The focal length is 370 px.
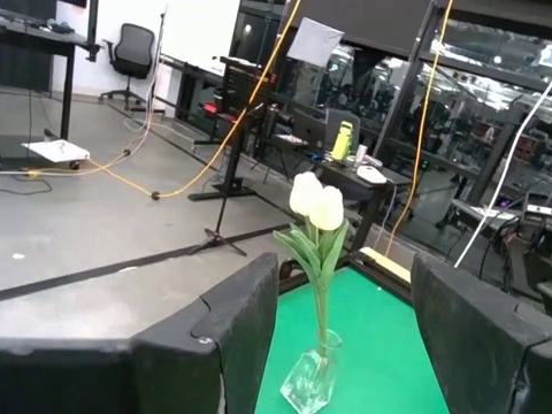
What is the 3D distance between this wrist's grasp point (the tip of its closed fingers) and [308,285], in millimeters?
711

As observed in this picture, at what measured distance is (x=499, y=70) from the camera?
10.424 ft

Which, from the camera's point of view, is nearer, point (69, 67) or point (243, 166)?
point (69, 67)

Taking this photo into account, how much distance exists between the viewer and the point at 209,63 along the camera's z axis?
4673mm

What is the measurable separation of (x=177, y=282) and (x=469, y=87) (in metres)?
3.037

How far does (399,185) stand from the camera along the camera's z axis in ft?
8.105

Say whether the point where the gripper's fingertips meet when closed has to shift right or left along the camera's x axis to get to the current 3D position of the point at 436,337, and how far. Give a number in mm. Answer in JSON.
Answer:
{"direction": "right", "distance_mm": 19}

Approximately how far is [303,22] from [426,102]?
135.8 cm

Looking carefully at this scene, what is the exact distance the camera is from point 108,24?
15.096ft

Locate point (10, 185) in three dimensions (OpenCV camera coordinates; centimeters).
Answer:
(-182.4, -14.6, 270.6)

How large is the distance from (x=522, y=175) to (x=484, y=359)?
367.8 cm

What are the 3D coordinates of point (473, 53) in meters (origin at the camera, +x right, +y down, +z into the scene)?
(1.804, -1.406, 3.273)

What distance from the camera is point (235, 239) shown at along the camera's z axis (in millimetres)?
2839

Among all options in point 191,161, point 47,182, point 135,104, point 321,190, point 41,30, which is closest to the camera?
point 321,190

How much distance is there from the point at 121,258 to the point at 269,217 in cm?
140.1

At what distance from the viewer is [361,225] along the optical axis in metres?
2.612

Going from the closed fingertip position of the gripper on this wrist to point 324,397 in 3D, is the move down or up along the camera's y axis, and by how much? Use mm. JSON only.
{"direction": "down", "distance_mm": 247}

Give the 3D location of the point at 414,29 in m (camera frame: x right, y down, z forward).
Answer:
(1.280, -1.641, 3.350)

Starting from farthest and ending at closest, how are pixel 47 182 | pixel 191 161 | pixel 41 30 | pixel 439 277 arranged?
pixel 191 161 → pixel 47 182 → pixel 41 30 → pixel 439 277

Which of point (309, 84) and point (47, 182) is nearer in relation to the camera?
point (47, 182)

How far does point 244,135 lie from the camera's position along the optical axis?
2965 mm

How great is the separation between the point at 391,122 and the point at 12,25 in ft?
9.778

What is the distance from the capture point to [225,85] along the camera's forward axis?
273.5 centimetres

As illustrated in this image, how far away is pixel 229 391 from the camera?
6.5cm

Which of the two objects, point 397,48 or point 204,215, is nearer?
point 204,215

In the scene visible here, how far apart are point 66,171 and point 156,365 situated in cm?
352.6

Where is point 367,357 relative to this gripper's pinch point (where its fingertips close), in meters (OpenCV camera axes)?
(0.142, 0.244, 0.533)
